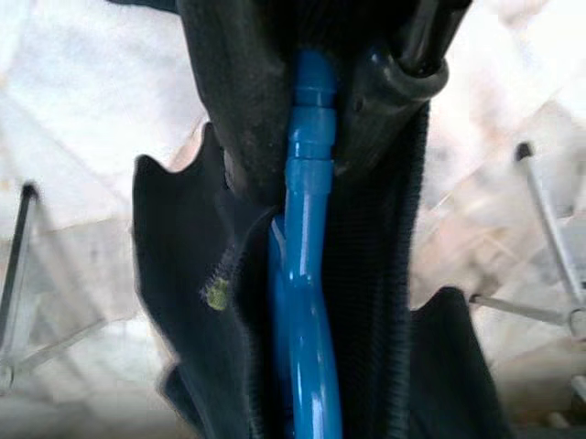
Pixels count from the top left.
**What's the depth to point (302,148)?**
6.5 centimetres

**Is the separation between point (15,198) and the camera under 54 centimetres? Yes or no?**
no

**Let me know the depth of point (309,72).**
6.8 centimetres

